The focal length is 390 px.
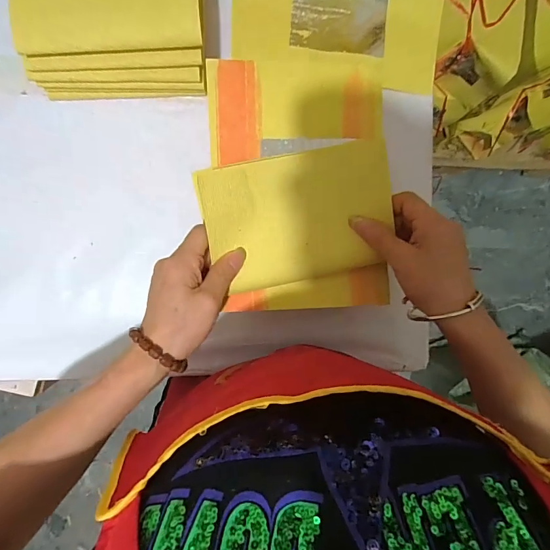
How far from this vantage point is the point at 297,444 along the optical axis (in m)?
0.18

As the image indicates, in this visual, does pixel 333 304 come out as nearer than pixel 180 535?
No

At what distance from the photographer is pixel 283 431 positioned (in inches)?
7.55

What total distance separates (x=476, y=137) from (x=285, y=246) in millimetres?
1121

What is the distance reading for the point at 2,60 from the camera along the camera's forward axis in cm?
40.8

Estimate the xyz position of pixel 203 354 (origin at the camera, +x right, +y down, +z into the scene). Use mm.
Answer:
(-81, 91, 445)

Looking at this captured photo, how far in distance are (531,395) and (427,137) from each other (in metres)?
0.29

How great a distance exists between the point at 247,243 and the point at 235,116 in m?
0.12

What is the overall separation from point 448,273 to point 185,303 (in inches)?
7.95

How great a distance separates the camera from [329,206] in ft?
1.08

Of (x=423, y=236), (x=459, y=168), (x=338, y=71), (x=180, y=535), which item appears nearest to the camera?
(x=180, y=535)

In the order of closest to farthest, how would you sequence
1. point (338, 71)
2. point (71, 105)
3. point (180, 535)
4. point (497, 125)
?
point (180, 535)
point (338, 71)
point (71, 105)
point (497, 125)

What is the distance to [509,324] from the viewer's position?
143.0 centimetres

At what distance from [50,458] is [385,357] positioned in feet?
1.13

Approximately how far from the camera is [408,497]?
6.63 inches

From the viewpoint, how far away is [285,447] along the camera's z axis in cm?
18.2

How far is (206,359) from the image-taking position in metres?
0.45

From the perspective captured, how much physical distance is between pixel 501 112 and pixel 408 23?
63.8 centimetres

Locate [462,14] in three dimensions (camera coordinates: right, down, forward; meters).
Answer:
(0.355, -0.493, 0.733)

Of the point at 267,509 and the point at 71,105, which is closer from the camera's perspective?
the point at 267,509

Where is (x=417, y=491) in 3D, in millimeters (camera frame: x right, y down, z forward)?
(62, 94, 169)

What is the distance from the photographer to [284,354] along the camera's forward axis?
1.127 feet
